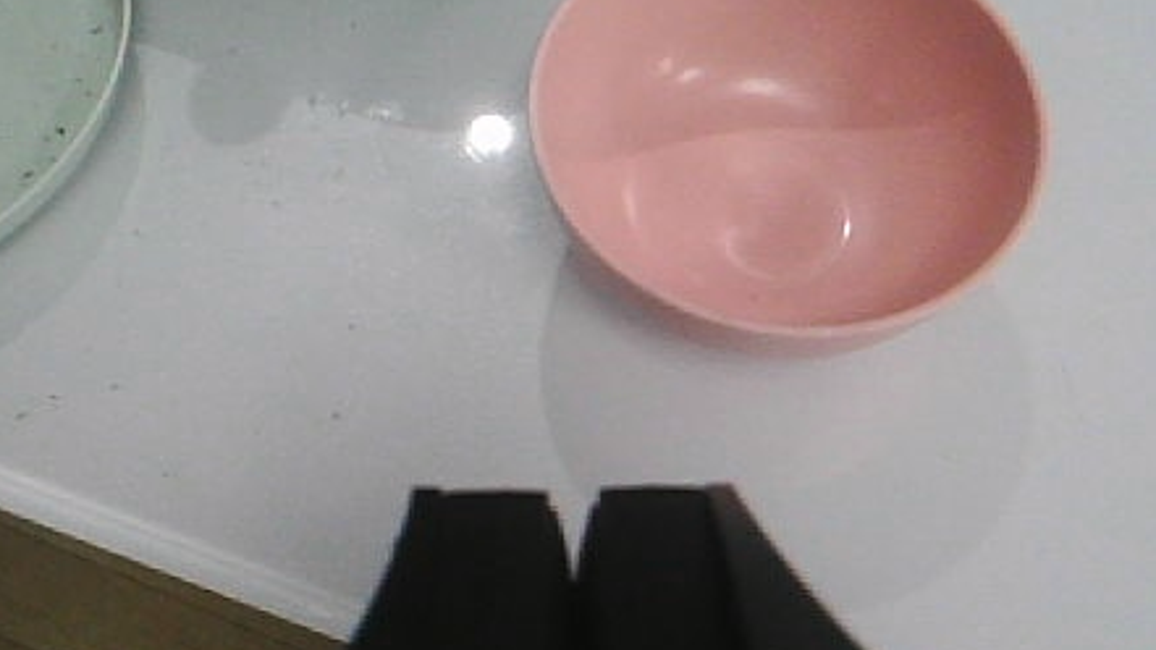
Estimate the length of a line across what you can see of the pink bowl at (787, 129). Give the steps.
True size ≈ 13.1 cm
Opposite edges: (540, 44), (1028, 207)
Size in pixels = √((1028 - 540)² + (207 - 44)²) = 515 px
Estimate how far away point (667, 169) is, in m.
0.379
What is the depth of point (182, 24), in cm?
41.9
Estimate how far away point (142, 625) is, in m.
1.078
